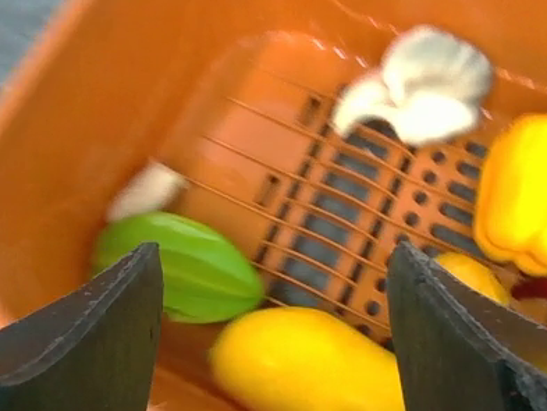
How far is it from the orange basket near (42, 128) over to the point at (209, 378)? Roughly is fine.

16 cm

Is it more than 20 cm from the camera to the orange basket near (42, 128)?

yes

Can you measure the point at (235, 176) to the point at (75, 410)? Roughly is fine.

32 cm

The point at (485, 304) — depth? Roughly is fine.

10 cm

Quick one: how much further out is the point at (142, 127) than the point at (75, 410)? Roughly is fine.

27 cm

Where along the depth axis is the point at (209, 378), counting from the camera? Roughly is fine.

34 cm

